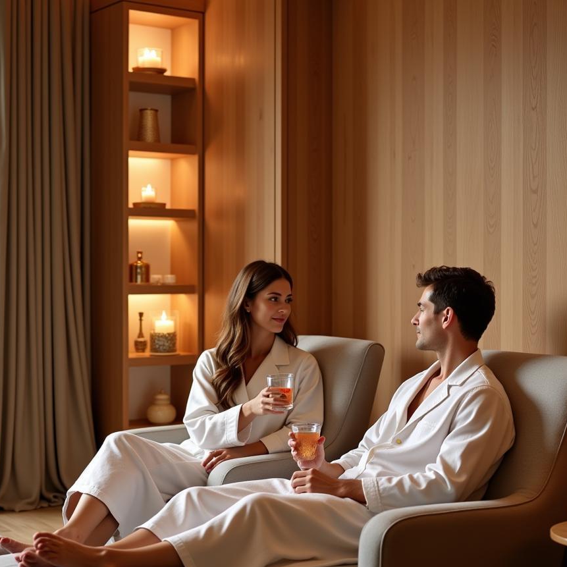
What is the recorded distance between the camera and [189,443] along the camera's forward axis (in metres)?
3.75

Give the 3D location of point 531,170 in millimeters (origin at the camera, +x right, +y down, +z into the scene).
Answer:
(856, -391, 3384)

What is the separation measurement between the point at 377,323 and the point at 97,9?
2.25m

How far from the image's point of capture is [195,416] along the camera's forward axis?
12.1 ft

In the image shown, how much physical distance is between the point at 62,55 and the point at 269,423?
7.86 feet

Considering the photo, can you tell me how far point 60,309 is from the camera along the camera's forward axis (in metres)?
4.96

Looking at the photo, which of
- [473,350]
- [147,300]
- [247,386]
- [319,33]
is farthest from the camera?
[147,300]

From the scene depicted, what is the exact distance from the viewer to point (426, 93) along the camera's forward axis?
3.86m

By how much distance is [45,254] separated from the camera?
4.94m

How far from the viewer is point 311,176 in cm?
440

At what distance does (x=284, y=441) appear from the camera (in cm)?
360

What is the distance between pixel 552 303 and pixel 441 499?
87cm

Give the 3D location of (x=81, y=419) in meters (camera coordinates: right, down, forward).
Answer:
(-1.02, 0.69, 4.98)

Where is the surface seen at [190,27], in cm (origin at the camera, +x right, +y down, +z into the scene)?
(-47, -131, 506)

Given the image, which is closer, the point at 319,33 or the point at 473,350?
the point at 473,350

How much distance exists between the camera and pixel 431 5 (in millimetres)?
3842

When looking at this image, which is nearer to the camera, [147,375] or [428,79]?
[428,79]

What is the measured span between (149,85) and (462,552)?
312 cm

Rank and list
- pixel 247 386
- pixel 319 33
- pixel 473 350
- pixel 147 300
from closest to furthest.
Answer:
pixel 473 350
pixel 247 386
pixel 319 33
pixel 147 300

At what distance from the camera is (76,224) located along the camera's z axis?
5.01 metres

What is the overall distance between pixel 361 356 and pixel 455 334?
670 mm

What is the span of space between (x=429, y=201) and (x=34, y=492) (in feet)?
8.20

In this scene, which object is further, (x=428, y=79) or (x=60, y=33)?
(x=60, y=33)
